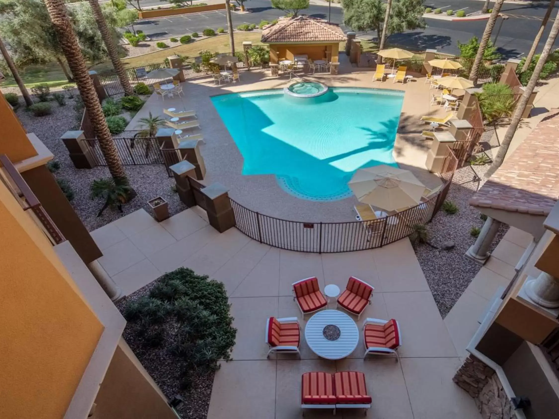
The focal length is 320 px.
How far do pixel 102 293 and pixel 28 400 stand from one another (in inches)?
78.2

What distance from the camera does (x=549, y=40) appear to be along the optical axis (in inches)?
465

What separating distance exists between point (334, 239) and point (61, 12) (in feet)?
37.8

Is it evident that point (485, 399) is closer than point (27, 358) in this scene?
No

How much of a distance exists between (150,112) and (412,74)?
68.1 ft

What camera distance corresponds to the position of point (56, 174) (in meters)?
16.0

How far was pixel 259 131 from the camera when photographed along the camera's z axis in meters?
21.3

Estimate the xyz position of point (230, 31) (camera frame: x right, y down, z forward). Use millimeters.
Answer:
(-3921, -14739, 27018)

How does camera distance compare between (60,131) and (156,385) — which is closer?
(156,385)

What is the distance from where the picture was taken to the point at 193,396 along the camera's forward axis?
8.19 metres

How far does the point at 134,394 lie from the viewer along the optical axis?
6022 mm

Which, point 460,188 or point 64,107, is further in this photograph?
point 64,107

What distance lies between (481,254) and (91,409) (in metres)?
11.7

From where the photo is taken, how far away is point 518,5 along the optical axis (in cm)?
4583

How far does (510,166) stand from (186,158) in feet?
42.9

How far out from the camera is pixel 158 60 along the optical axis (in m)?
33.0

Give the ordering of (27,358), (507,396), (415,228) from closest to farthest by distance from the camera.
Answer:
1. (27,358)
2. (507,396)
3. (415,228)

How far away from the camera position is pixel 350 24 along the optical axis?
31635 mm

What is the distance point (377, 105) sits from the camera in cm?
2355

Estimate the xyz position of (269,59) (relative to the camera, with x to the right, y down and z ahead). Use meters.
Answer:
(-0.79, -13.49, 29.11)

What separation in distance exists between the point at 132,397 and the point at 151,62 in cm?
3333

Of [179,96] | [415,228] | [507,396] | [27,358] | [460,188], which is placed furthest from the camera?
[179,96]

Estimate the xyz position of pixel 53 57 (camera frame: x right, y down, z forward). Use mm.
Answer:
(-16146, -10902, 24392)
